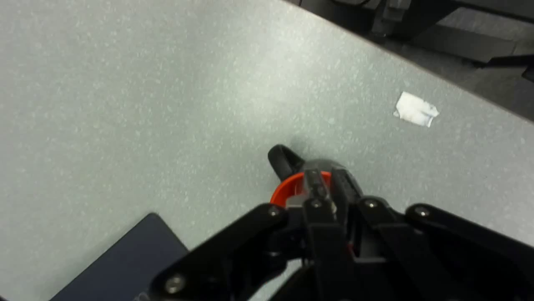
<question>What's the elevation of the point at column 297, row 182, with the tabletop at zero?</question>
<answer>9 cm</answer>
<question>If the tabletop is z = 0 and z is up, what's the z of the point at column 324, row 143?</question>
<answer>0 cm</answer>
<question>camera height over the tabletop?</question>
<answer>34 cm</answer>
